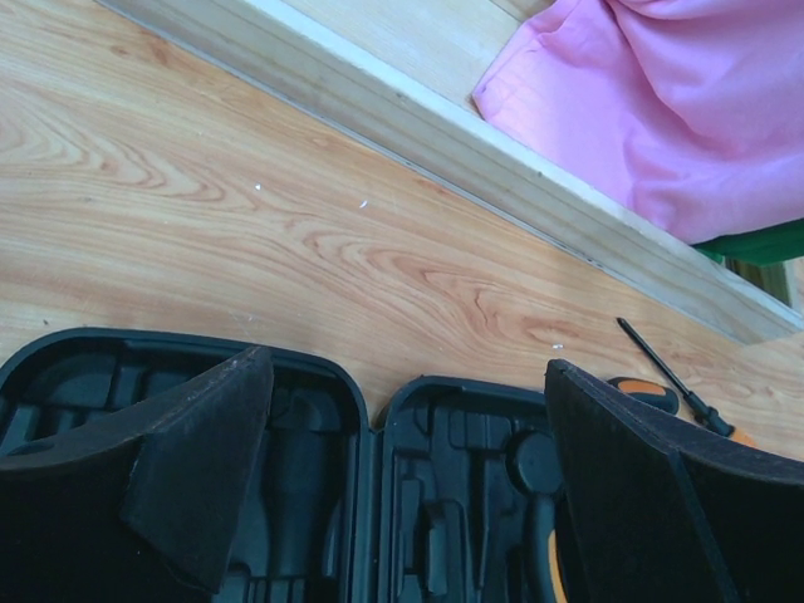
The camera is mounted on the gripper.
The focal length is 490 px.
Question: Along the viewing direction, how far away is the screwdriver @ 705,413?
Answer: 14.8 in

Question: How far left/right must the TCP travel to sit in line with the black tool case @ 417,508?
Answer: right by 0.2 in

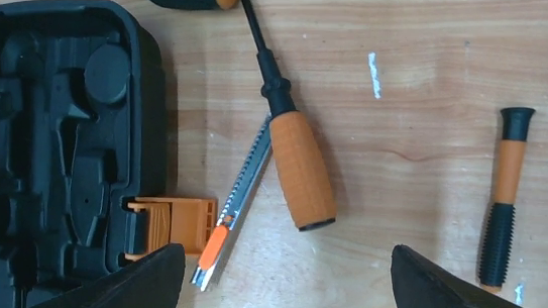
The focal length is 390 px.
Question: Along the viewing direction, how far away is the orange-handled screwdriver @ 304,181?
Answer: 8.2 in

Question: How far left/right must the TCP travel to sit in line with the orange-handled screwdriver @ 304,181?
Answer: right by 0.3 in

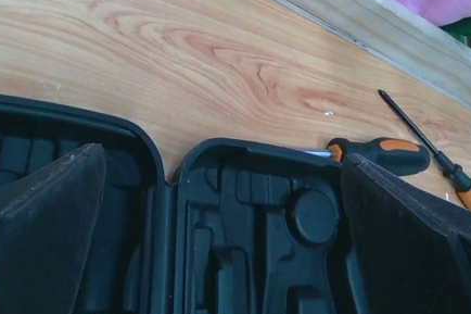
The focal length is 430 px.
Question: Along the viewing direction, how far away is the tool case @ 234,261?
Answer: 9.8 in

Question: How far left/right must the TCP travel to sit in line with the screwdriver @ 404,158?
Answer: right by 5.5 in

